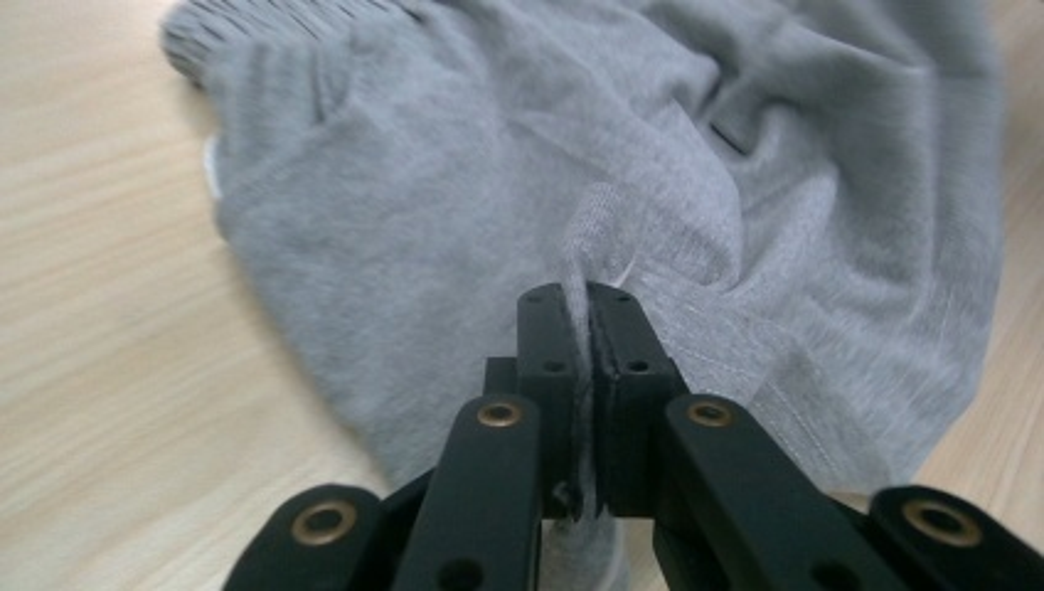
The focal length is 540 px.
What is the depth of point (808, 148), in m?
0.22
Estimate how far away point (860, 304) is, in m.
0.19
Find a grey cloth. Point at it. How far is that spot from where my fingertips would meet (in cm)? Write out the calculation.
Where the fingertips would meet: pixel (570, 326), depth ≈ 11.2 cm
Grey cloth: pixel (727, 156), depth ≈ 22.2 cm
Ahead = object depth − fingertip depth = 22.2 − 11.2 = 11.0 cm
Right of the fingertips ≈ 7.6 cm
Down from the fingertips ≈ -6.4 cm
Distance = √(ahead² + right² + down²) = √(11.0² + 7.6² + (-6.4)²) = 14.8 cm
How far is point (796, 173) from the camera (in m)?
0.22
